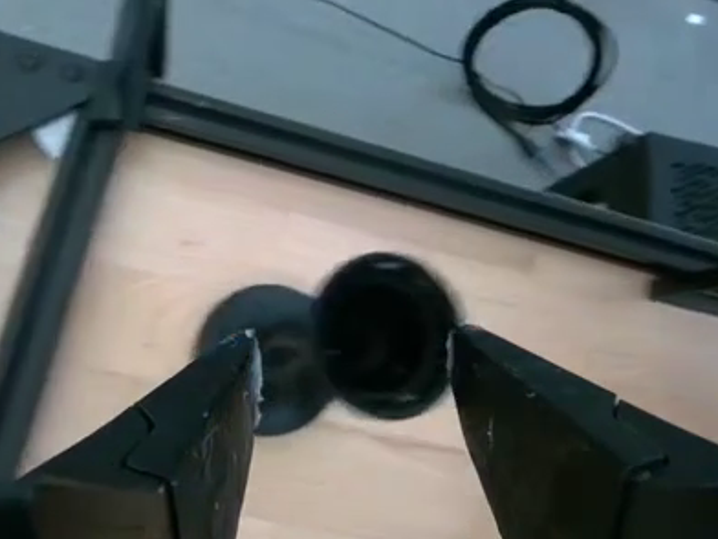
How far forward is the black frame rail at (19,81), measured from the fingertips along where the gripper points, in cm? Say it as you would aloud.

seventeen centimetres

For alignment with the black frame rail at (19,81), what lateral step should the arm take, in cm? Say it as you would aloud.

thirteen centimetres to the left

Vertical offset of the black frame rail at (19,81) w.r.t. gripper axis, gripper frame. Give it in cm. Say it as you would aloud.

three centimetres up

